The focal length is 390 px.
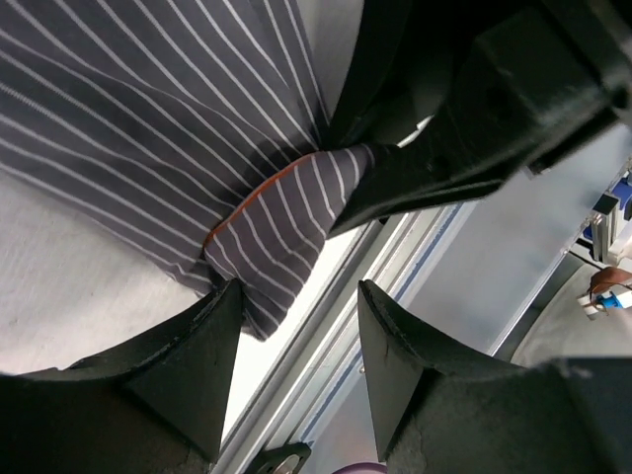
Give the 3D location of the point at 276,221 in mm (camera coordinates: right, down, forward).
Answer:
(-15, -8, 152)

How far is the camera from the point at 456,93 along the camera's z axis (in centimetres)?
10.3

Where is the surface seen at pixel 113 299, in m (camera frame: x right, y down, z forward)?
(-0.080, 0.023, 0.154)

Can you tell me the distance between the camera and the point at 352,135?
0.491ft

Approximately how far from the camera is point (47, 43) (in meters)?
0.10

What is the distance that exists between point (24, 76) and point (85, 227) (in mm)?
49

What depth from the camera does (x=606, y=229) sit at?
703mm

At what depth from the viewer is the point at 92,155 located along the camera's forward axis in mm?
123

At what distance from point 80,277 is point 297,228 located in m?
0.08

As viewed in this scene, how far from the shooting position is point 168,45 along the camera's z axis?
0.12 meters

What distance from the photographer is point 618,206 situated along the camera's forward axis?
2.094ft

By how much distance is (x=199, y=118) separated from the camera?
0.452 feet

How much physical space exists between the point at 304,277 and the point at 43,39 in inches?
4.35

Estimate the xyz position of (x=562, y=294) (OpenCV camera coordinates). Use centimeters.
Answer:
(55.7, 11.9, 86.2)

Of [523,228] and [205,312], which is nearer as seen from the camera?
[205,312]

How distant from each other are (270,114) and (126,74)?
5.2 centimetres

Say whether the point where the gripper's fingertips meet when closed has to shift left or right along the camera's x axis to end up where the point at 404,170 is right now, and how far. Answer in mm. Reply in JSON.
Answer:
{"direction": "right", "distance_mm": 36}

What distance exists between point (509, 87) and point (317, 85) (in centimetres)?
9.4

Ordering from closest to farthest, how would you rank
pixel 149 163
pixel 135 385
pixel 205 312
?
pixel 135 385 → pixel 205 312 → pixel 149 163

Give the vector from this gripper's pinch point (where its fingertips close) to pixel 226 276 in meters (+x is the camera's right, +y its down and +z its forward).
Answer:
(-0.032, -0.003, 0.014)

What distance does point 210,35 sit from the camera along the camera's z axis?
127 millimetres

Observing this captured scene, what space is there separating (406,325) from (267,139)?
94mm

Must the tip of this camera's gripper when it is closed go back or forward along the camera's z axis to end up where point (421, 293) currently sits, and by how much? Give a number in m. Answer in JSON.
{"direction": "forward", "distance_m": 0.202}

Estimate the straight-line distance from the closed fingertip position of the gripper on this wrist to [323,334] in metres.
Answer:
0.14

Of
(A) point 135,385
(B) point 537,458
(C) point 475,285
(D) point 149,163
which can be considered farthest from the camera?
(C) point 475,285

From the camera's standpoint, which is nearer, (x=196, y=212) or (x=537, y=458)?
(x=537, y=458)

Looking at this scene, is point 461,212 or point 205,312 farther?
point 461,212
